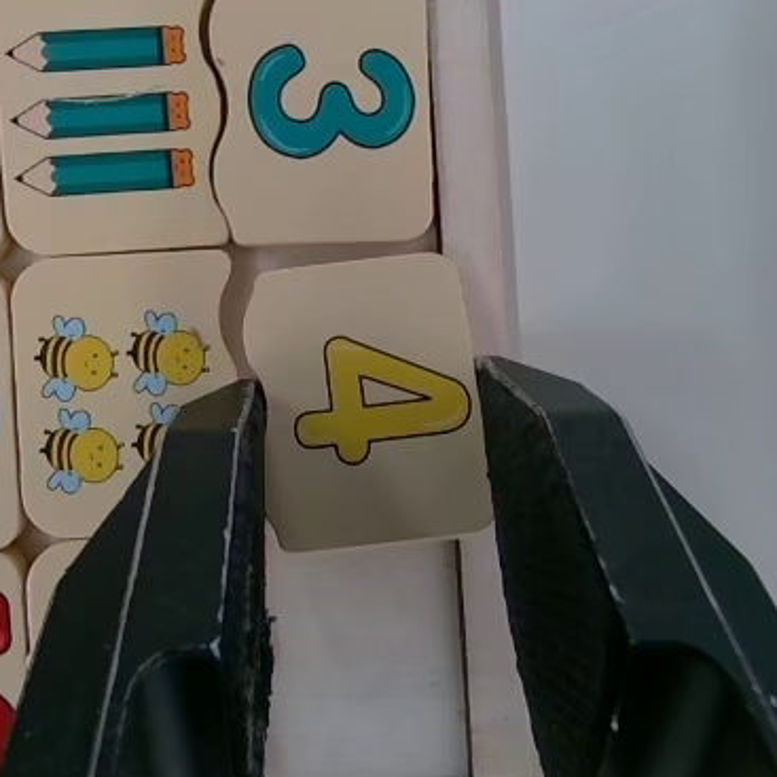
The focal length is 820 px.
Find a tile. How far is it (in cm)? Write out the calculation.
Location: (106, 85)
Edges: (0, 118), (222, 103)
Apparent size = √((222 − 0)² + (118 − 103)²) = 223 px
Physical size ≈ 2.8 cm
Depth = focal length × physical size ÷ apparent size = 820 × 2.8 ÷ 223 = 10.3 cm
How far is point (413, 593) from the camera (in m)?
0.109
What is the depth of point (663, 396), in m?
0.110
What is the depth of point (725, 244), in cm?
11.0
